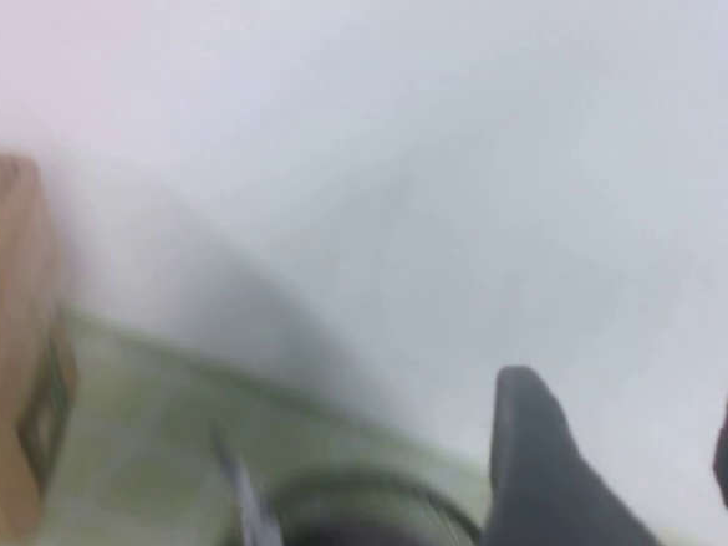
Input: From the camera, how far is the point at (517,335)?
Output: 436 mm
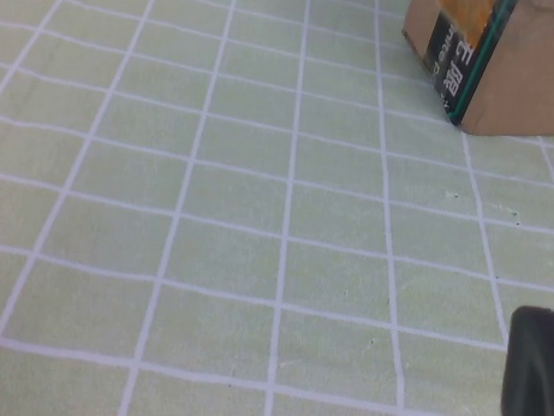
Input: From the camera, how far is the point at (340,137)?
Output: 446 mm
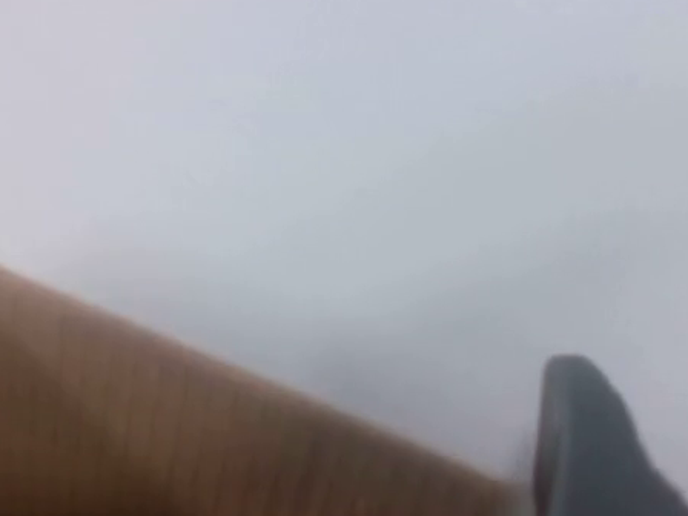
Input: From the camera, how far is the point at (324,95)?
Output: 339 mm
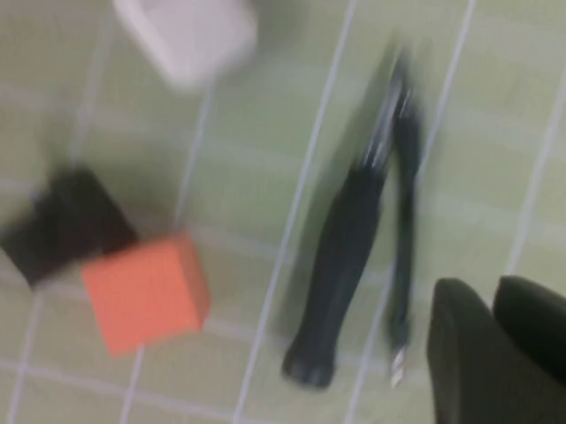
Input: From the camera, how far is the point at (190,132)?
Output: 255 mm
